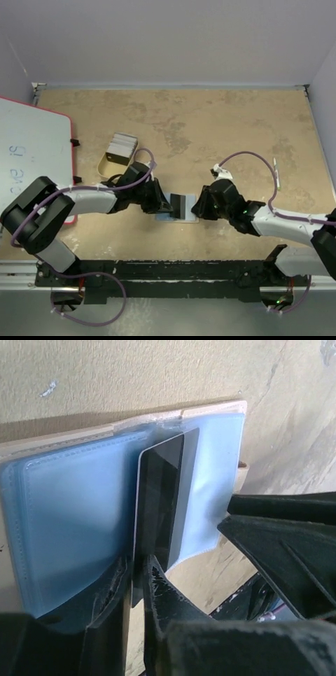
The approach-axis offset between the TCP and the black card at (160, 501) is 0.020m.
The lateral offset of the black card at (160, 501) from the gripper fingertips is 0.011m to the right.
